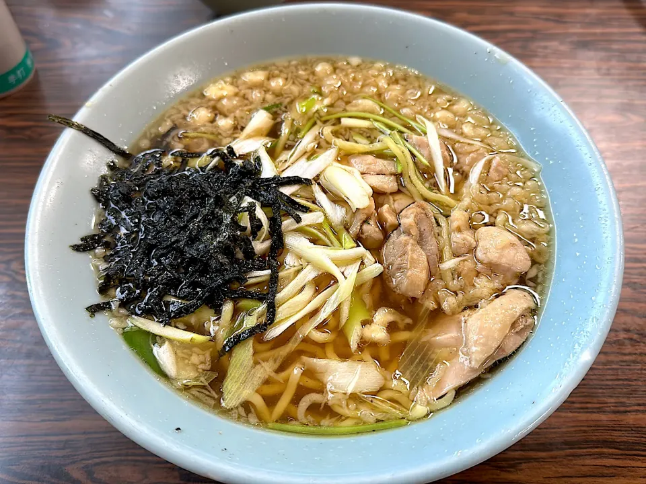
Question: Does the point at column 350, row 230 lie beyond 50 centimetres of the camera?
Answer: nope

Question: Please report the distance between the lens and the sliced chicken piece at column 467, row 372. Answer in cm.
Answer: 20 centimetres

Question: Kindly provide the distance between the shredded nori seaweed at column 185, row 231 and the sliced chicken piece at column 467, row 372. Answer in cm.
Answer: 11 centimetres

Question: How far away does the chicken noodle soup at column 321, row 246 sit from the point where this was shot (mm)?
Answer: 220 millimetres

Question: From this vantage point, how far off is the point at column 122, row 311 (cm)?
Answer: 22 centimetres

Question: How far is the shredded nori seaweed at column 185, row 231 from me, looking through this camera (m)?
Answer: 0.22 metres

